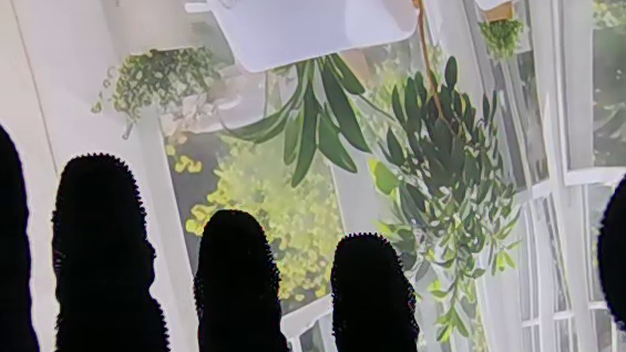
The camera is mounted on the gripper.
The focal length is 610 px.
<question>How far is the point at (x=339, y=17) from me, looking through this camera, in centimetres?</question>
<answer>About 63 cm.</answer>
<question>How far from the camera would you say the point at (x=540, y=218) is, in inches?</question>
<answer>Roughly 38 in from the viewpoint.</answer>
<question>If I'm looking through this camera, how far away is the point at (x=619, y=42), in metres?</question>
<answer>The depth is 1.06 m.</answer>
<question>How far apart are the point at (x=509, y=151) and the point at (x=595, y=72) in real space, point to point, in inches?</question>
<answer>Estimated: 11 in.</answer>
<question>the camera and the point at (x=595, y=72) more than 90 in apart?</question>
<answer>No</answer>
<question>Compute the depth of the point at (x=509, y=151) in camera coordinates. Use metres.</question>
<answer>It's roughly 0.90 m from the lens.</answer>
